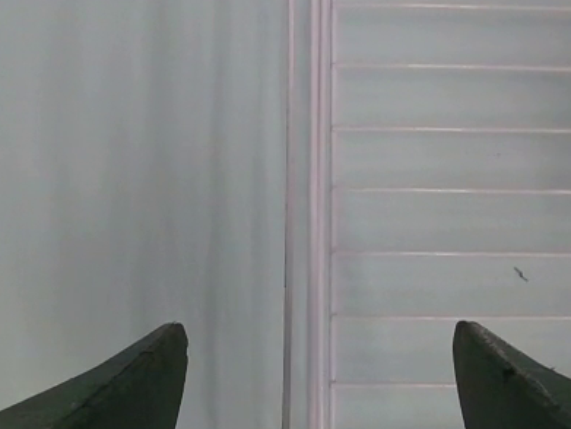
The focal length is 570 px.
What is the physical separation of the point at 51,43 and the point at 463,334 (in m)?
0.250

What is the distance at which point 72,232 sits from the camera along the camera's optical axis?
27.8 centimetres

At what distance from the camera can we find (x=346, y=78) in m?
0.286

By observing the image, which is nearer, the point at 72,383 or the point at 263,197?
the point at 72,383

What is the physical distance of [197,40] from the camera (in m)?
0.291

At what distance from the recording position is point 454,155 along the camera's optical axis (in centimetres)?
27.7

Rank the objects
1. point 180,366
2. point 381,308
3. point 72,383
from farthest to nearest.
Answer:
1. point 381,308
2. point 180,366
3. point 72,383

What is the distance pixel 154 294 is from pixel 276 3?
157 mm

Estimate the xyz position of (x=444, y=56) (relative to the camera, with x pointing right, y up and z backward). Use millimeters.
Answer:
(81, 81, -285)

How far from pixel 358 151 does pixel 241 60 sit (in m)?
0.074

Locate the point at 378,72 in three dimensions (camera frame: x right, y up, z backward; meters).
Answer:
(0.048, 0.072, -0.286)

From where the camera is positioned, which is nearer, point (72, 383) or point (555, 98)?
point (72, 383)

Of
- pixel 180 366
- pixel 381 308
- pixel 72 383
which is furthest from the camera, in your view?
pixel 381 308

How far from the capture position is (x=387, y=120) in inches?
11.09

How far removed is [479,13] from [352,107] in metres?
0.082

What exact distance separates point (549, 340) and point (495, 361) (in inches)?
6.99

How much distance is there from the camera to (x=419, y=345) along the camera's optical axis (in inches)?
10.31

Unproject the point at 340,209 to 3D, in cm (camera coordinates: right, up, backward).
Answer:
(2.8, 0.4, -27.6)

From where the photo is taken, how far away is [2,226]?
0.915 feet

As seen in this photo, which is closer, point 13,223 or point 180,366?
point 180,366

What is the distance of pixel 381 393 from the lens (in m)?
0.258

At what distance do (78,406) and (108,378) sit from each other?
0.044 ft

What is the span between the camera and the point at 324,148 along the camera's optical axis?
0.922 feet
